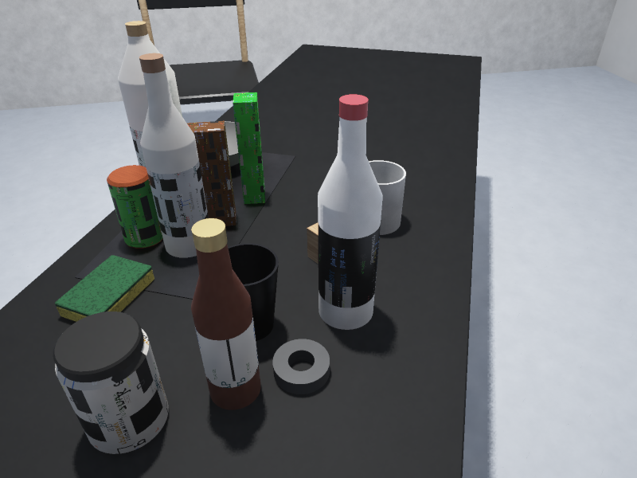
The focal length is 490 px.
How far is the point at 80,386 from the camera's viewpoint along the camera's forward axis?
446 millimetres

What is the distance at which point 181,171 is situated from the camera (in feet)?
2.278

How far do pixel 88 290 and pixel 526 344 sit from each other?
1210 mm

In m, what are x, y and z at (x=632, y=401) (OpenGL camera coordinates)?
(0.812, -0.421, -1.265)

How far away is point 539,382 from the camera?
51.84 inches

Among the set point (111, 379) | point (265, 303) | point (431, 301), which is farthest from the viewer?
point (431, 301)

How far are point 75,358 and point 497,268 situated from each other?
1510mm

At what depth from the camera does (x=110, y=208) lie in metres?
2.033

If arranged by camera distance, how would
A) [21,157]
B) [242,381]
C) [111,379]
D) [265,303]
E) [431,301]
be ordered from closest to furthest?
[111,379] < [242,381] < [265,303] < [431,301] < [21,157]

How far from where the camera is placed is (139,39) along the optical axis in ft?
2.425

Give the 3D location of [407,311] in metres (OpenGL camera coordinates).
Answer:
(0.124, -0.100, -0.681)

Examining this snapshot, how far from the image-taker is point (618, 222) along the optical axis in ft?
6.318

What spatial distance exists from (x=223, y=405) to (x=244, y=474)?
83 millimetres

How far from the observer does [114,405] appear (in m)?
0.464

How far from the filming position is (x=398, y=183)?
2.557ft

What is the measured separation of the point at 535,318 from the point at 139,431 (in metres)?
1.320

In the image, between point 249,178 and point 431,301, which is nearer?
point 431,301

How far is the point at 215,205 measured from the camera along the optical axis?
0.821 m

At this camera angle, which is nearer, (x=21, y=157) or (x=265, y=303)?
(x=265, y=303)

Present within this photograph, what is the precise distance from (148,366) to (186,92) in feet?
5.009

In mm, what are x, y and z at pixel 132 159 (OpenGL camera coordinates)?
(-908, 387, -2388)

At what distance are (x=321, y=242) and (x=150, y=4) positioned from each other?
1.770 meters

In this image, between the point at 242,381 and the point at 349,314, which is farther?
the point at 349,314
